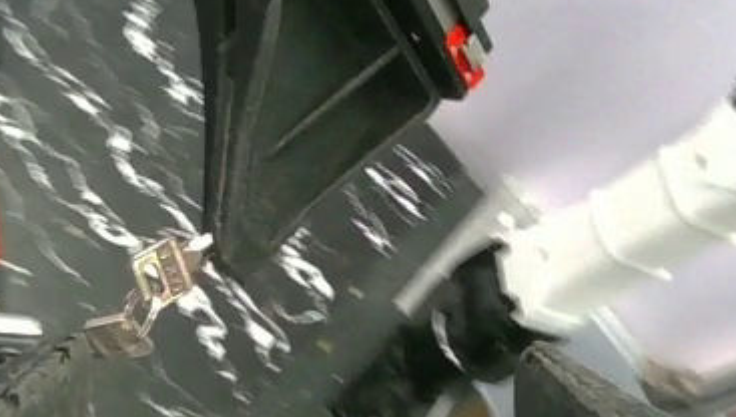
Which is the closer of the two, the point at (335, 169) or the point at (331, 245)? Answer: The point at (335, 169) is closer to the camera.
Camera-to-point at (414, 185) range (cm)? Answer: About 83.6 cm from the camera.
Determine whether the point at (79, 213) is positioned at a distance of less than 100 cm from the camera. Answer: yes
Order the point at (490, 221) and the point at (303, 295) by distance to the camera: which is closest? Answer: The point at (303, 295), by the look of it.
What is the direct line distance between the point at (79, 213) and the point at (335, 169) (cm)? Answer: Roughly 37.3 cm.
